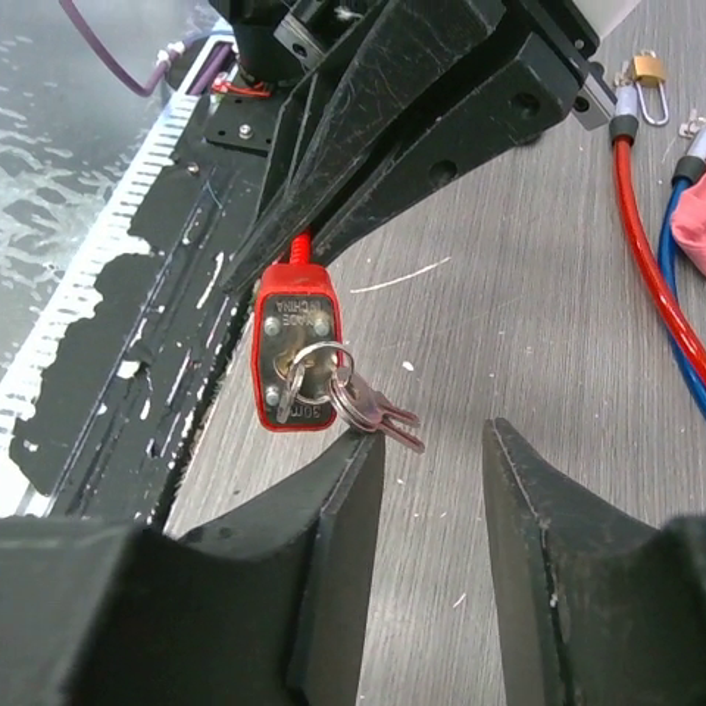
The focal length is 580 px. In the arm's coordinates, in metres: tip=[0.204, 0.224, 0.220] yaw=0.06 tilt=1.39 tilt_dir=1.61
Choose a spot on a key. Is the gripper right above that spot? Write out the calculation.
Key: at (365, 408)
Where the gripper would land: (398, 568)
Offset right in the image ≈ -0.017 m
Offset up in the image ≈ -0.002 m
Image right, in the arm's axes = (cos(yaw), sin(yaw)) = (cos(0.06), sin(0.06)) = (0.998, 0.060)
Image up, in the arm's axes = (-sin(yaw), cos(yaw)) = (-0.060, 0.998)
Move = offset right * image right + offset up * image up = -0.017 * (0.998, 0.060) + (-0.002) * (-0.060, 0.998) = (-0.017, -0.003) m
Goal = tip + move = (0.204, 0.224) + (-0.017, -0.003) = (0.187, 0.221) m
Length of the move = sqrt((-0.017)^2 + (-0.003)^2) = 0.017 m
Lined up (within 0.02 m)? 0.017 < 0.02, so yes
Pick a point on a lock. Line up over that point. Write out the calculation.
Lock: at (296, 315)
Where the gripper would land: (398, 568)
Offset right in the image ≈ -0.031 m
Offset up in the image ≈ 0.010 m
Image right, in the arm's axes = (cos(yaw), sin(yaw)) = (cos(0.06), sin(0.06)) = (0.998, 0.060)
Image up, in the arm's axes = (-sin(yaw), cos(yaw)) = (-0.060, 0.998)
Move = offset right * image right + offset up * image up = -0.031 * (0.998, 0.060) + 0.010 * (-0.060, 0.998) = (-0.032, 0.008) m
Goal = tip + move = (0.204, 0.224) + (-0.032, 0.008) = (0.172, 0.232) m
Length of the move = sqrt((-0.032)^2 + 0.008^2) = 0.033 m
Lined up already (within 0.02 m)? 0.033 >= 0.02, so no
